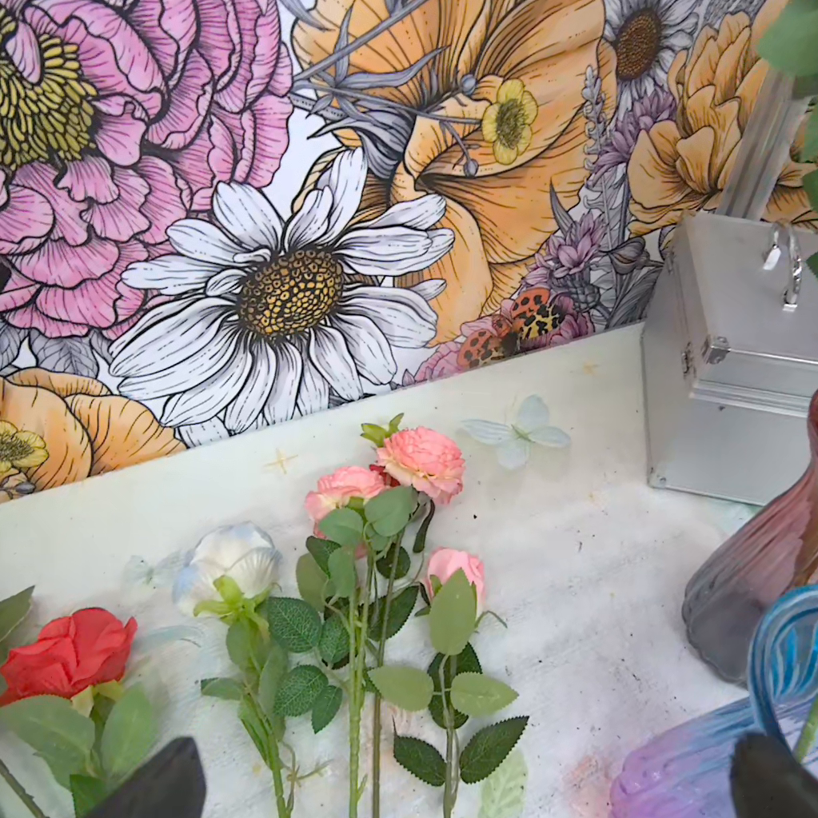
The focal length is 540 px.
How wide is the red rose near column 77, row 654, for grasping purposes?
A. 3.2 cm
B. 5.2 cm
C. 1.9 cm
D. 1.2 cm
B

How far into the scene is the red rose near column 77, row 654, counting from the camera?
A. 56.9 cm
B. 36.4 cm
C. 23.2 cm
B

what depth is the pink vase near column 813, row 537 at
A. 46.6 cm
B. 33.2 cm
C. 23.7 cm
B

